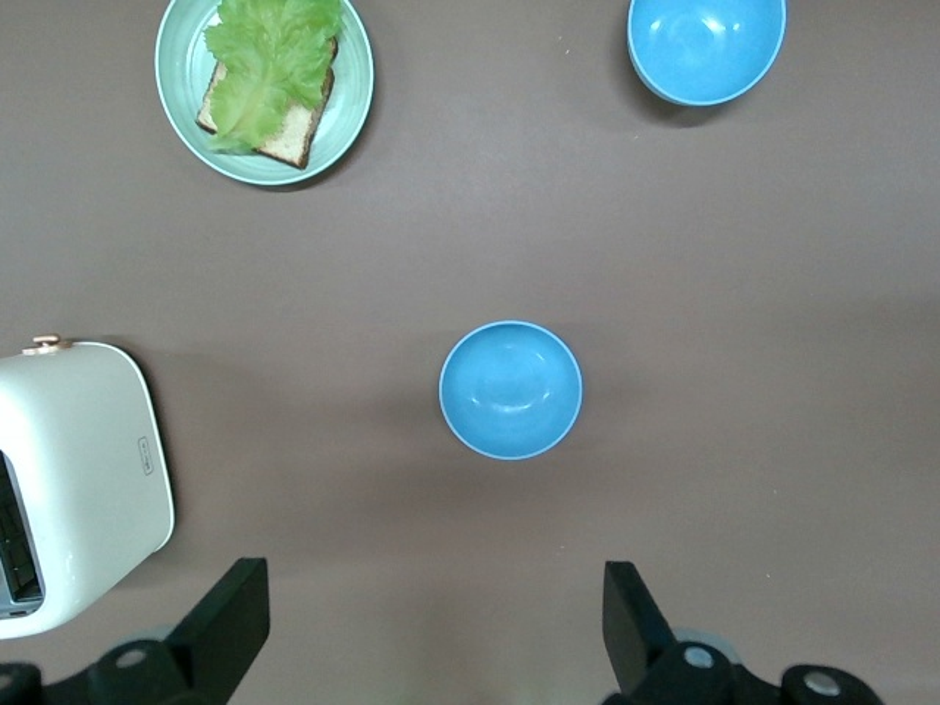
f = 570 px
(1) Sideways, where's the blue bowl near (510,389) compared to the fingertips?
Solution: 4.5 cm right
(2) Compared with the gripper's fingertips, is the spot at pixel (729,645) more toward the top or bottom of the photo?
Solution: bottom
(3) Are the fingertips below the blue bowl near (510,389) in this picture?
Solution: yes
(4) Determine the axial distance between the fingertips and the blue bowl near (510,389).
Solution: around 40.9 cm
